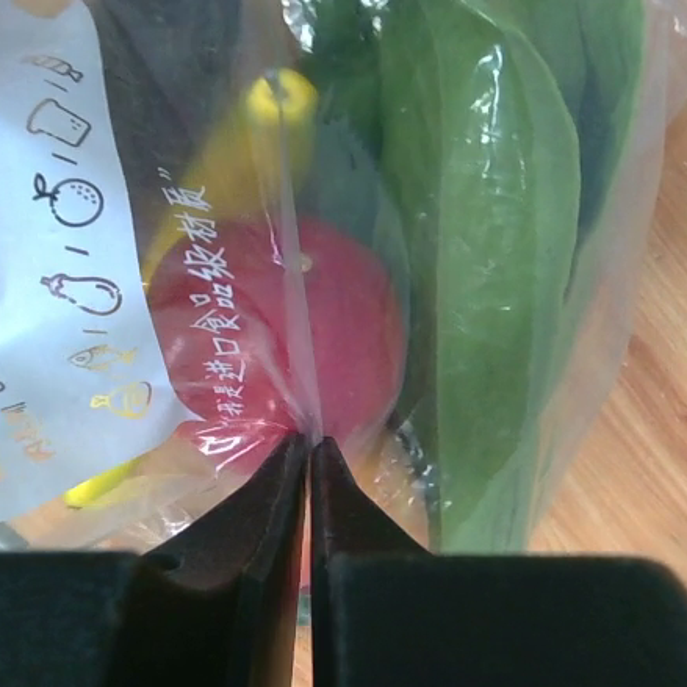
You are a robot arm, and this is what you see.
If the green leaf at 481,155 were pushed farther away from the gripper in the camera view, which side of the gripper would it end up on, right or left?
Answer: Right
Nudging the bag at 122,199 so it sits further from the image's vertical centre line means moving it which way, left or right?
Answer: Left
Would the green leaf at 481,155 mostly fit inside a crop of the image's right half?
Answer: Yes
